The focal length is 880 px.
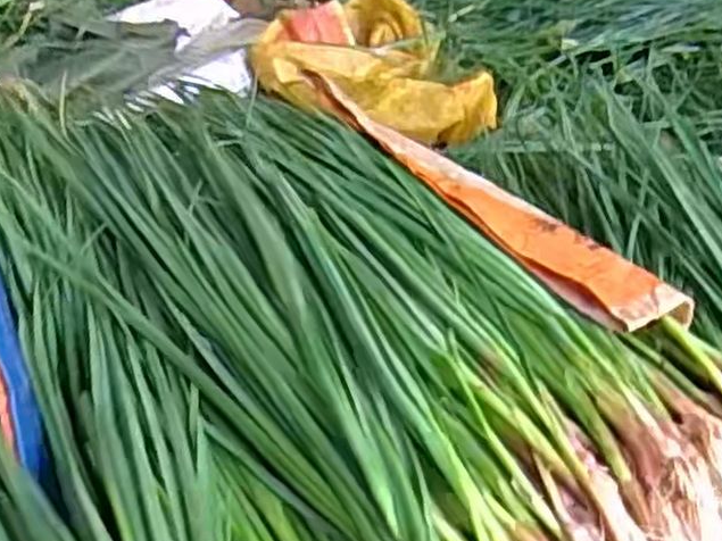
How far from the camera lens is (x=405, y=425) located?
0.544 meters

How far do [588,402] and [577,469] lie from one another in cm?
7.4

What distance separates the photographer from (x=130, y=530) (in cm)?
46.2

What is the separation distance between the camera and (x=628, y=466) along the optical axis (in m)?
0.587

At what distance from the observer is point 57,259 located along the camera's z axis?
0.635 meters

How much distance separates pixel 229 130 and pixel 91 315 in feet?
0.677

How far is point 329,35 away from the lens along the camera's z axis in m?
1.417

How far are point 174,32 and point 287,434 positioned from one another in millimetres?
1139

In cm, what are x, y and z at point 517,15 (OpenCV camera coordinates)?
(28.9, -47.0, 160.9)

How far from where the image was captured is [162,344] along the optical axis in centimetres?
58.9

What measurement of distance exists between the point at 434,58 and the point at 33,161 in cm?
87.7

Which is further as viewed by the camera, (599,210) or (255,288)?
(599,210)

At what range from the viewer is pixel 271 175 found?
685mm

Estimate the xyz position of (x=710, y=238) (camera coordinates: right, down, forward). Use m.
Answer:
(0.341, -0.032, 0.844)

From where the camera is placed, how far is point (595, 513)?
21.23 inches

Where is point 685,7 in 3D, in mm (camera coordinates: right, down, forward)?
(580, -471, 1552)

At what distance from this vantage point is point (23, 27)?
1509mm

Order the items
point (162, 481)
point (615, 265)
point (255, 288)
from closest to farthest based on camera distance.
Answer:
point (162, 481) → point (255, 288) → point (615, 265)

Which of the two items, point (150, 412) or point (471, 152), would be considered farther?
point (471, 152)

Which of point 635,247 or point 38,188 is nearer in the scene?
point 38,188

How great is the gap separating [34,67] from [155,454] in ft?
3.257

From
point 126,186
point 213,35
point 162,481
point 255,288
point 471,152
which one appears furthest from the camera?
point 213,35

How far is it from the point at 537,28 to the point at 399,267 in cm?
108.3
